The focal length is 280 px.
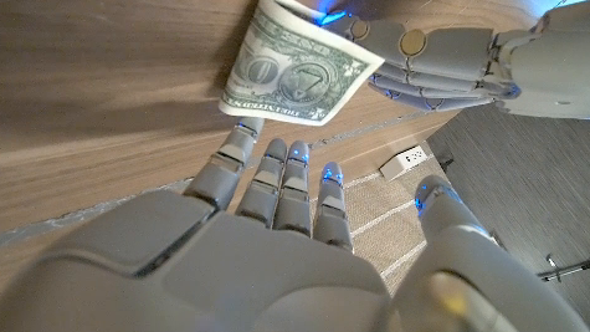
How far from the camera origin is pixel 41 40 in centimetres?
10.3

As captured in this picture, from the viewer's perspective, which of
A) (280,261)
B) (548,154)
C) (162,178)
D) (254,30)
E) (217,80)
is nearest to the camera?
(280,261)

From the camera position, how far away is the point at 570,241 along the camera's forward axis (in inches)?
55.45

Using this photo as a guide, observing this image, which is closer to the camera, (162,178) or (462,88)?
(462,88)

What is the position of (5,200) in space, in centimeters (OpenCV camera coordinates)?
(-14.7, 1.6, 15.6)

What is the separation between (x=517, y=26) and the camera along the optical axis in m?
0.357

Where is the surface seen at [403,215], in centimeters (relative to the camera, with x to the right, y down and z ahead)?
(29.9, 12.6, 73.8)

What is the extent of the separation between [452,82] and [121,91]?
0.525 ft

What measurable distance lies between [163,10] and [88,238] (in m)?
0.088

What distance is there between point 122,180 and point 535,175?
6.497 feet

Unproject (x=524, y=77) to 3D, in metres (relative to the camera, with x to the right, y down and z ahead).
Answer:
(0.095, -0.034, 0.107)

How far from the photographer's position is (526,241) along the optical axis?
155.8 centimetres

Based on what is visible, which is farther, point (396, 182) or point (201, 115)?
point (396, 182)

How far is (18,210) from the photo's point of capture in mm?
167

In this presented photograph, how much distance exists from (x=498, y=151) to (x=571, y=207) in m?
0.445

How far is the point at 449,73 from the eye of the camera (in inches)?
5.03

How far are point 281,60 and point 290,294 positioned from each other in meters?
0.109

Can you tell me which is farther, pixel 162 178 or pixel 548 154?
pixel 548 154

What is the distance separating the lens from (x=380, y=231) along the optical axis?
68.7 centimetres

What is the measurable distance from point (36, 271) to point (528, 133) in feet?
6.559

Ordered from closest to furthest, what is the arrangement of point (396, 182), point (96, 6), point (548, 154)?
point (96, 6) < point (396, 182) < point (548, 154)

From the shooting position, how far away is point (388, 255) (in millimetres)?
663

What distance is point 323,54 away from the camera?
0.460 feet
